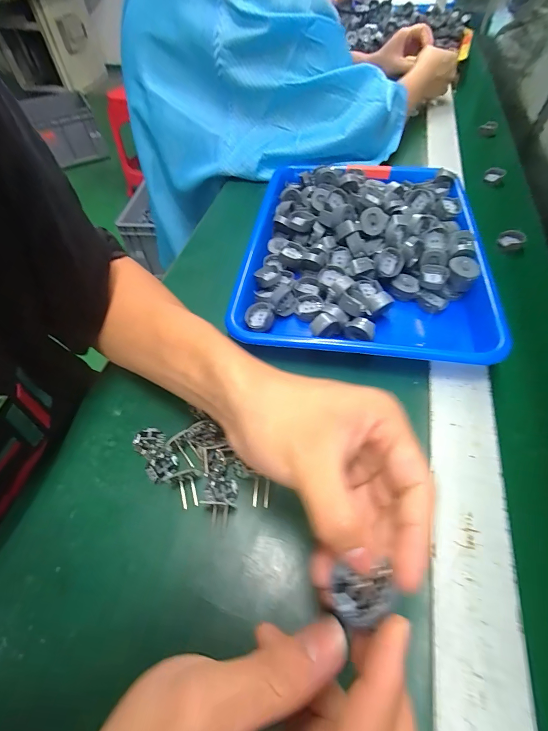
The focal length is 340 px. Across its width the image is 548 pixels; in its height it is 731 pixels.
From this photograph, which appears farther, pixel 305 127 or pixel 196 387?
pixel 305 127

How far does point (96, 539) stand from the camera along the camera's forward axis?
23.2 cm

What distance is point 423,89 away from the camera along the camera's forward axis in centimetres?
64.8

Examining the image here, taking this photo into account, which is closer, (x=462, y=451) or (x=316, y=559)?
(x=316, y=559)

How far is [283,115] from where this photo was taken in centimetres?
49.5

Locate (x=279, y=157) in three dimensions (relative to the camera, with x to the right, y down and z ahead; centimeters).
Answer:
(0.9, -30.5, 49.8)

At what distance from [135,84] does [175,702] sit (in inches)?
27.85

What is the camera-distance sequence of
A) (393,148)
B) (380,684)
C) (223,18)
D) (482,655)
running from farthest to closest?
(393,148), (223,18), (482,655), (380,684)

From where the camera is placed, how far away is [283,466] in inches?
6.15

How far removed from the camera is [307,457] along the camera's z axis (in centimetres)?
15.3

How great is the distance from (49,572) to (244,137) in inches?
22.38

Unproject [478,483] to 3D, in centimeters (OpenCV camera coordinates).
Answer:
(14.8, 8.5, 24.6)

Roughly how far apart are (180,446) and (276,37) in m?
0.520

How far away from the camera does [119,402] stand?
11.67 inches

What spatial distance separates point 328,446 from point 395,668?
0.079 meters

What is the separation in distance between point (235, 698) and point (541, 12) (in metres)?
1.662

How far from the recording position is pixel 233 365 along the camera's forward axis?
199 mm

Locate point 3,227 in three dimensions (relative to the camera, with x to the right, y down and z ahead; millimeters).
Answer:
(-141, -72, 177)

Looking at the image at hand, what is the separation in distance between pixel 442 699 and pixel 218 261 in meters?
0.578

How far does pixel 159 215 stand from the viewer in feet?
2.221

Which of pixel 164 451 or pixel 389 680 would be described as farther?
pixel 164 451

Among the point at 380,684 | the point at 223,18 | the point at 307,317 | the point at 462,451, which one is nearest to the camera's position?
the point at 380,684

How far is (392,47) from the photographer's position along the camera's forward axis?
0.664 m
